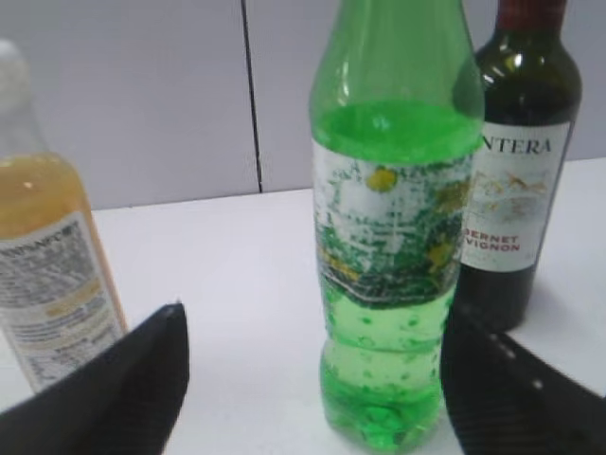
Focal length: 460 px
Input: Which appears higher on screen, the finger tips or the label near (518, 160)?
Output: the label near (518, 160)
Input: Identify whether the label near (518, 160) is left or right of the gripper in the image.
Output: right
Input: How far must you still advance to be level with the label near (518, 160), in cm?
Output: 11.9 cm
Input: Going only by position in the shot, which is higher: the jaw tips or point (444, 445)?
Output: the jaw tips
